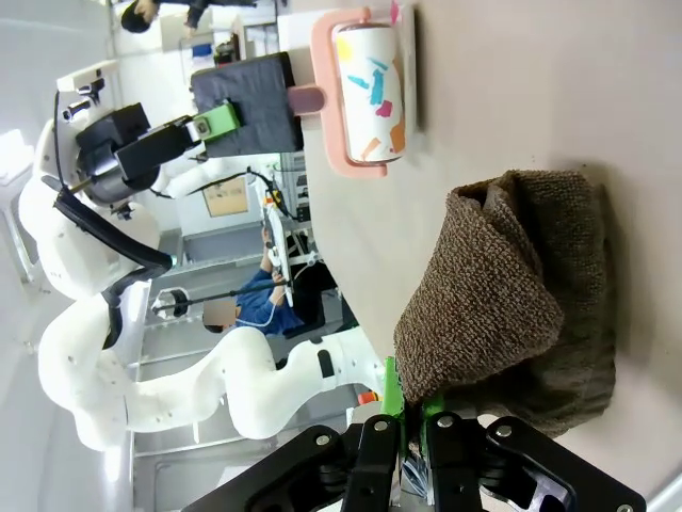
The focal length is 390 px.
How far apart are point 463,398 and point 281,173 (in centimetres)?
199.0

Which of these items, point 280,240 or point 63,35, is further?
point 63,35

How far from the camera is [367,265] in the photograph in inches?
20.10

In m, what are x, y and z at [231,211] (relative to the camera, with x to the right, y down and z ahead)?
(-0.826, -0.449, 3.023)

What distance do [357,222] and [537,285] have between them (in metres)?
0.411

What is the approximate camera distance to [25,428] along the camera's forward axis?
1.632 metres

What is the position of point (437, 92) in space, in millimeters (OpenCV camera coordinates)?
(73, -125, 253)

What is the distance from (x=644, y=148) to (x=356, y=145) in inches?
7.85

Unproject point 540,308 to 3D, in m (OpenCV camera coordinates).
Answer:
(0.064, 0.013, 0.109)

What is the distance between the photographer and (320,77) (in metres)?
0.261

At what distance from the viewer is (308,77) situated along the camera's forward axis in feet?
0.890

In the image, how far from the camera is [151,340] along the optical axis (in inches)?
157.91

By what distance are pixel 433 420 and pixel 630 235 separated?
0.380ft

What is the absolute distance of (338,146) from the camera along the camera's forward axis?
28.6cm

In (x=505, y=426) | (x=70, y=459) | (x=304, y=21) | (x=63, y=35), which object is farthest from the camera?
(x=63, y=35)

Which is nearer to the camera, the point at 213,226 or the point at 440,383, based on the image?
the point at 440,383

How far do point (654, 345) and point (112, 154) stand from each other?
41.4 cm

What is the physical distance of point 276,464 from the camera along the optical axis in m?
0.089

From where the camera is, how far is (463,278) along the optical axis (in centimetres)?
11.8

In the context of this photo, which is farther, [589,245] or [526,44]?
[526,44]

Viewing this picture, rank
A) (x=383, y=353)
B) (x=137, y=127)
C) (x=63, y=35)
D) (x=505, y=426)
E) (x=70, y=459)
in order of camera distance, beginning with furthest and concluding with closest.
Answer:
(x=63, y=35) → (x=70, y=459) → (x=383, y=353) → (x=137, y=127) → (x=505, y=426)

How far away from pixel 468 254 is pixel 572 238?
0.161 feet

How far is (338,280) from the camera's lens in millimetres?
691
